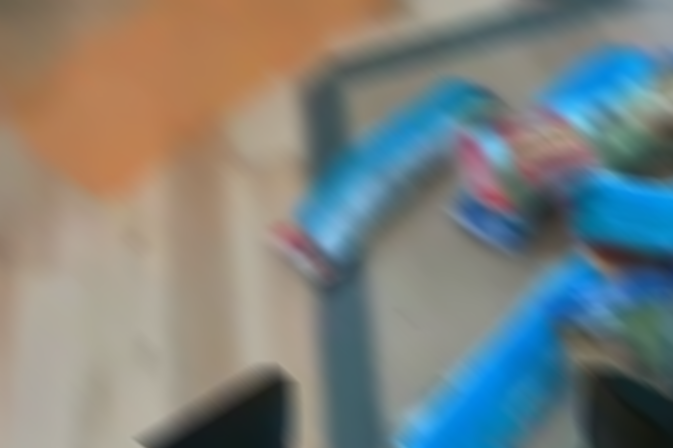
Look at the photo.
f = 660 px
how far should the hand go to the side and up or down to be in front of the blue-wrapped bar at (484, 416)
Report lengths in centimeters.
right: 2.6cm; down: 7.0cm

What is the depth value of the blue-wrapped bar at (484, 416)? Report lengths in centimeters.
23.9cm

